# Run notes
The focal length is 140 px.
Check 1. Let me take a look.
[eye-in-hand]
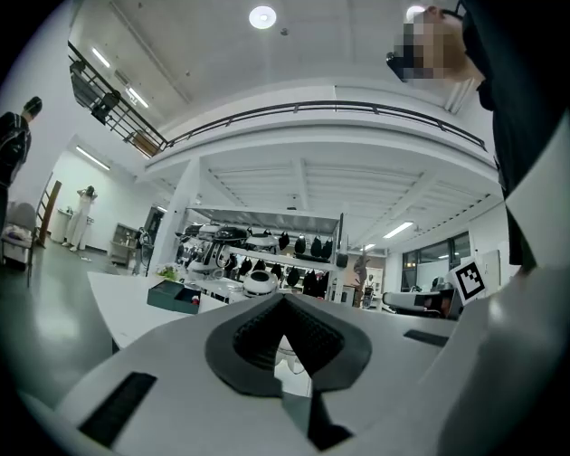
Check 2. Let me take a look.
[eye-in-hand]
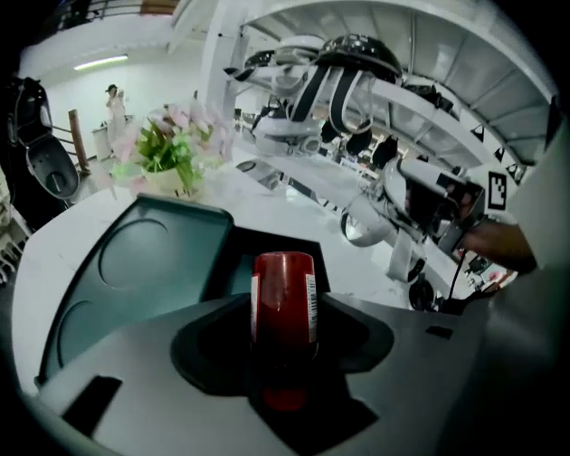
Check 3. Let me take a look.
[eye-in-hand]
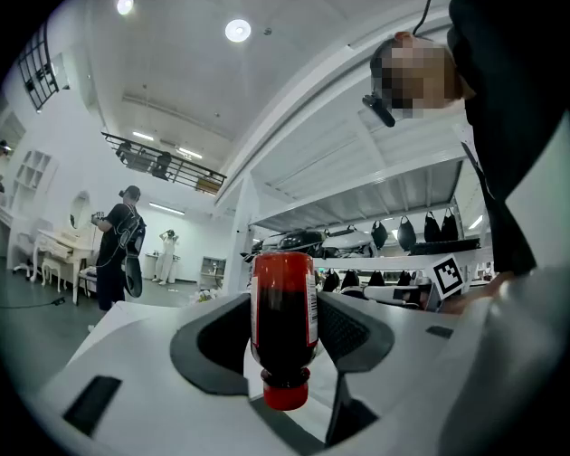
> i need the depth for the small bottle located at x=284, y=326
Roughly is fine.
Approx. 0.1 m.
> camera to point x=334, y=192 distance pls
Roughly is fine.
Approx. 0.8 m.
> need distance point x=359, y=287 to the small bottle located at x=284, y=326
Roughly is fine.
Approx. 0.9 m.
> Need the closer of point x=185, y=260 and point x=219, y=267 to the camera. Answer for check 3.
Point x=185, y=260.
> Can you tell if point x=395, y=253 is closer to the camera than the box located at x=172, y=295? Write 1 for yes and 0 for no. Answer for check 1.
0
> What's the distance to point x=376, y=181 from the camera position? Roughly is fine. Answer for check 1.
Approx. 1.9 m.
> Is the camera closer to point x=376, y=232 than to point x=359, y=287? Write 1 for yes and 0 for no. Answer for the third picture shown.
0
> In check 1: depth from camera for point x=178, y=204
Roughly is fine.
Approx. 1.5 m.
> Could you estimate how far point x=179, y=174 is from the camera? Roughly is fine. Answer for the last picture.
Approx. 3.5 m.
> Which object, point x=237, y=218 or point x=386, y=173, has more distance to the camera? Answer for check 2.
Point x=386, y=173.
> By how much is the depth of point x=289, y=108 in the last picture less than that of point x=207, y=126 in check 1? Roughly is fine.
1.2 m.
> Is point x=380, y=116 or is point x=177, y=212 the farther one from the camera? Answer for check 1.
Point x=177, y=212.
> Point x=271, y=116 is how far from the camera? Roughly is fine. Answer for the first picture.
Approx. 2.0 m.
